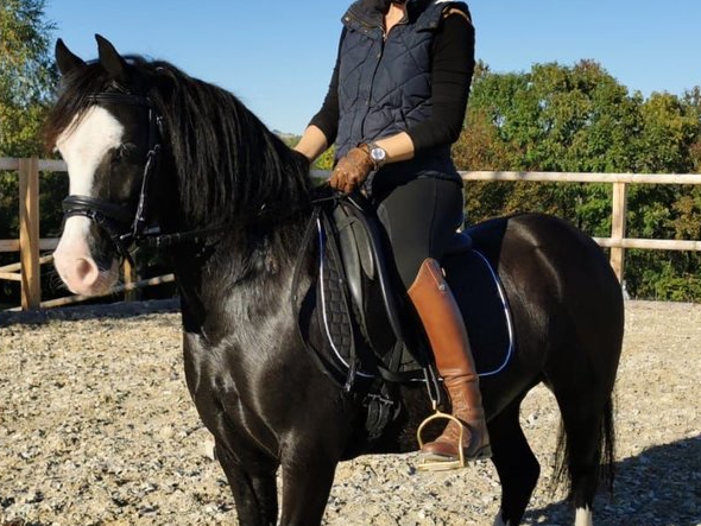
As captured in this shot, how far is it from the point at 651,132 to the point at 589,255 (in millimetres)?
38943

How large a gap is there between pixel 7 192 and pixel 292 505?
18186mm

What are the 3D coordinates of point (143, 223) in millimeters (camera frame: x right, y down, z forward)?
(-561, -106, 2328)

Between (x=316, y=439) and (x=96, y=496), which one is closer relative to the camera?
(x=316, y=439)

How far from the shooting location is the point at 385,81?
2773 millimetres

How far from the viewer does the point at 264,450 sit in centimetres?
263

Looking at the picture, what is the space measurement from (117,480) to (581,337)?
272cm

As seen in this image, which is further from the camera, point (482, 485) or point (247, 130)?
point (482, 485)

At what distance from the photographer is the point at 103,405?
6.34 m

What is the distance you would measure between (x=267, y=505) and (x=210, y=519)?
1.53 meters

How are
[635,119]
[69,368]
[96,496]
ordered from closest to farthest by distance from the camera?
[96,496] → [69,368] → [635,119]

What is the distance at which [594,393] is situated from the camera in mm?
3569

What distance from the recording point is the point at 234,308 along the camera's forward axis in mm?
2559

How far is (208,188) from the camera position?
248 cm

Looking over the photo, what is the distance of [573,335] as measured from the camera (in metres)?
3.44

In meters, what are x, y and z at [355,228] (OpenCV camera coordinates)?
(0.02, -0.11, 2.66)

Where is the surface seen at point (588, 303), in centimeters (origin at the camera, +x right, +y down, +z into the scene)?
(99, 17, 350)

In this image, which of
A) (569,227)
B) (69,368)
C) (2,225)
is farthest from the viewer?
(2,225)

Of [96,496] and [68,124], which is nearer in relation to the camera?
[68,124]

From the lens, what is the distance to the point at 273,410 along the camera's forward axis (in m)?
2.50

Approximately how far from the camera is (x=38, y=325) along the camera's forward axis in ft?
31.1

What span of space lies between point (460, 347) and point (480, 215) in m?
21.4

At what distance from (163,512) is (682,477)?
291 cm
